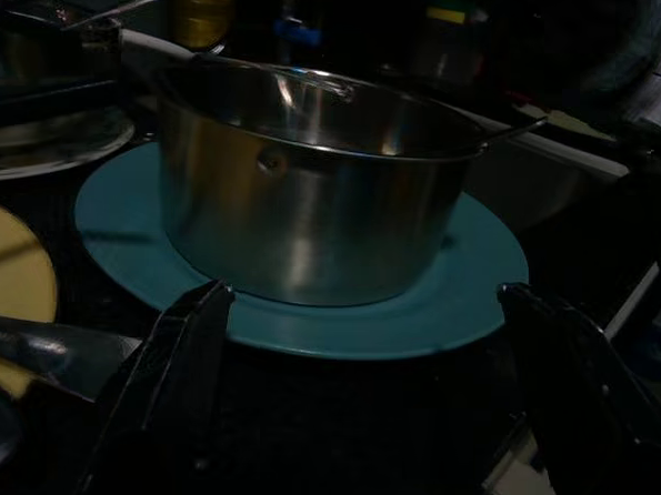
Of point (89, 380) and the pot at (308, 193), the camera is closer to point (89, 380).
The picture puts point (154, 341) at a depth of 78 millimeters.
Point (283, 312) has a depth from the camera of 172 millimeters.
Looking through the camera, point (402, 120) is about 253 millimeters away.
